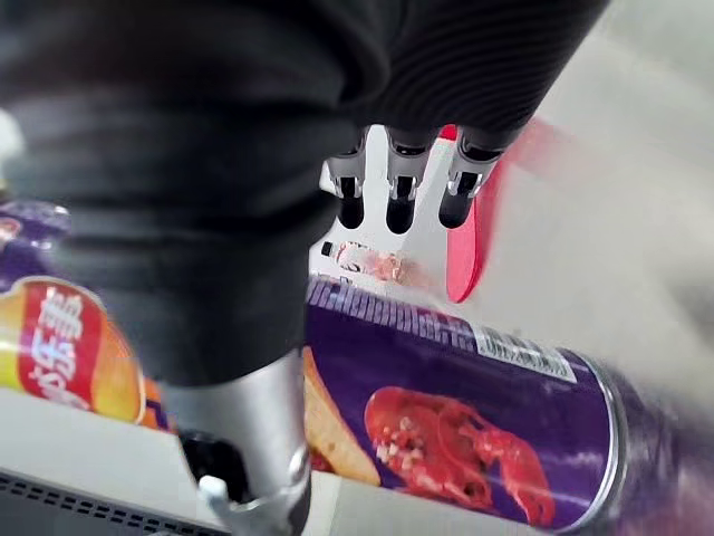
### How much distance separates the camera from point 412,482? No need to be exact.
approx. 10 centimetres

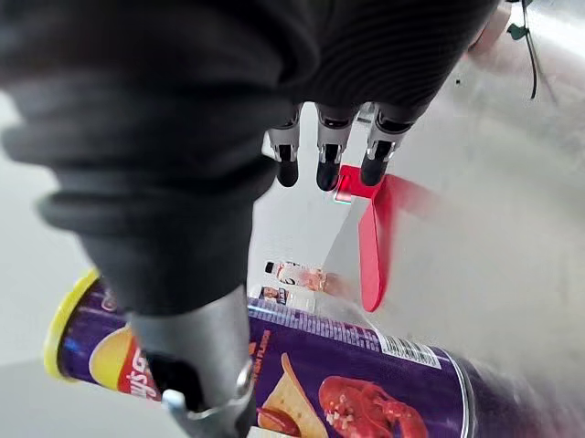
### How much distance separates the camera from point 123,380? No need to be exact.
approx. 13 centimetres

